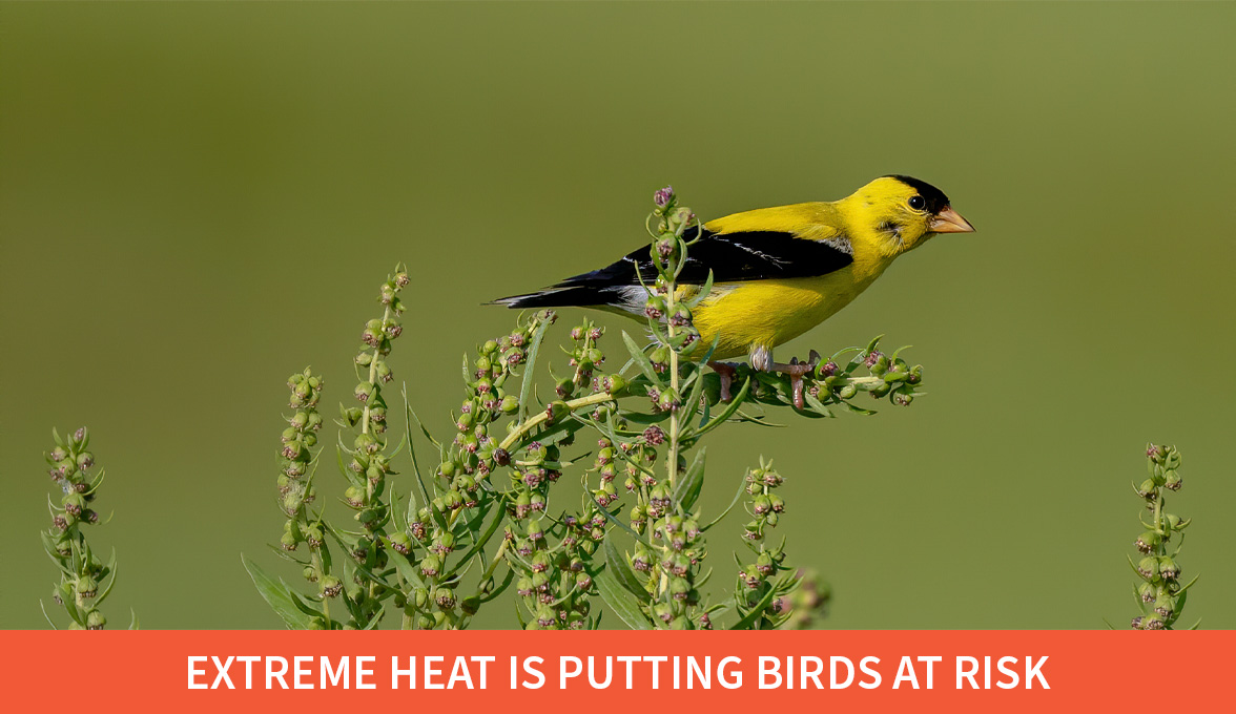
- the bird located at x=773, y=271 major axis length: 12.2 centimeters
- width across the bird located at x=773, y=271: 5.1 centimeters
